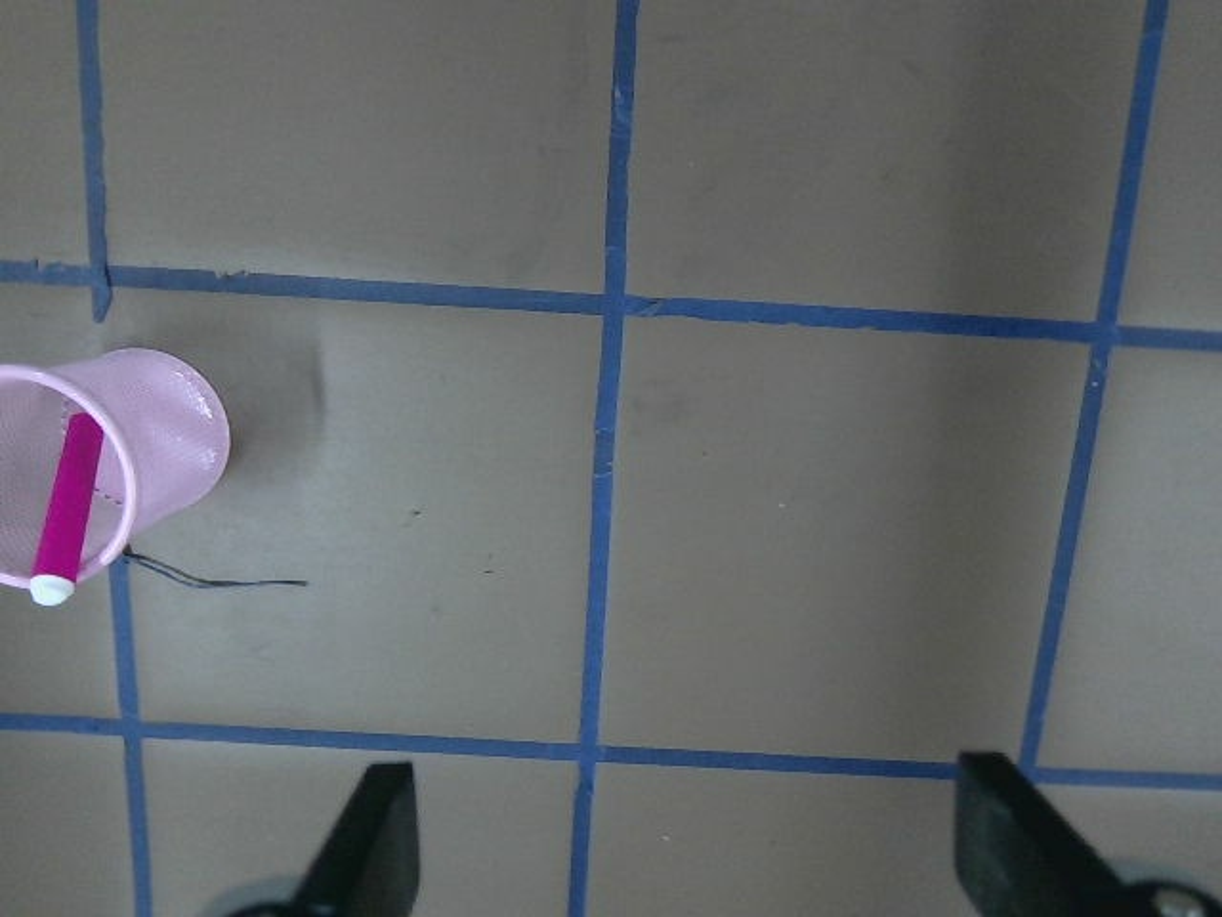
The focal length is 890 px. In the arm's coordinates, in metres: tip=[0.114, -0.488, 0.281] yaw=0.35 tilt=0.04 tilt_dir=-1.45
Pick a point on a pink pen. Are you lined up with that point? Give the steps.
Pink pen: at (58, 564)
Where the gripper would land: (645, 485)
Error right in the picture ≈ -0.231 m
Error up in the picture ≈ -0.007 m
Picture right, in the arm's axes = (cos(yaw), sin(yaw)) = (cos(0.35), sin(0.35)) = (0.939, 0.343)
Picture up, in the arm's axes = (-sin(yaw), cos(yaw)) = (-0.343, 0.939)
Move = error right × picture right + error up × picture up = -0.231 × (0.939, 0.343) + (-0.007) × (-0.343, 0.939) = (-0.215, -0.086) m
New position = tip + move = (0.114, -0.488) + (-0.215, -0.086) = (-0.101, -0.574) m
Length of the move = √((-0.215)² + (-0.086)²) = 0.232 m
Lined up (within 0.02 m)? 0.232 ≥ 0.02, so no
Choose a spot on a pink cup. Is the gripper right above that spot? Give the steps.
Pink cup: at (163, 421)
Where the gripper would land: (645, 485)
Error right in the picture ≈ -0.209 m
Error up in the picture ≈ 0.043 m
Picture right, in the arm's axes = (cos(yaw), sin(yaw)) = (cos(0.35), sin(0.35)) = (0.939, 0.343)
Picture up, in the arm's axes = (-sin(yaw), cos(yaw)) = (-0.343, 0.939)
Move = error right × picture right + error up × picture up = -0.209 × (0.939, 0.343) + 0.043 × (-0.343, 0.939) = (-0.211, -0.031) m
New position = tip + move = (0.114, -0.488) + (-0.211, -0.031) = (-0.097, -0.519) m
Length of the move = √((-0.211)² + (-0.031)²) = 0.213 m
Lined up (within 0.02 m)? 0.213 ≥ 0.02, so no
